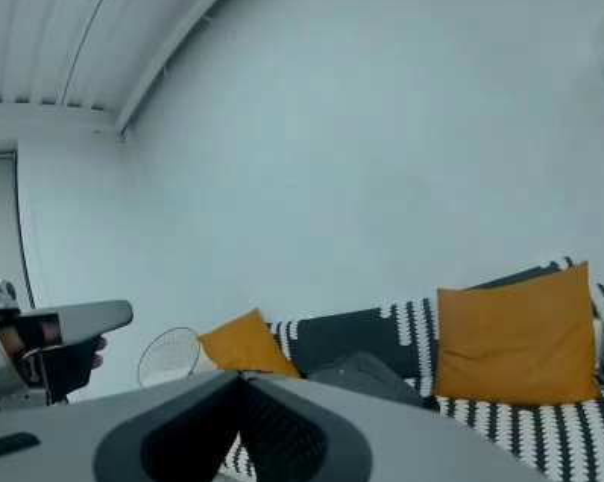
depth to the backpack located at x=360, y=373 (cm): 79.3
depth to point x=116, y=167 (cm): 161.6
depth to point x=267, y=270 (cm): 123.3
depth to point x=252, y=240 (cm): 125.8
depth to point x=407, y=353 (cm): 87.2
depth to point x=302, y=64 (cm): 103.1
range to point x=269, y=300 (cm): 124.6
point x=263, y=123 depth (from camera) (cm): 116.3
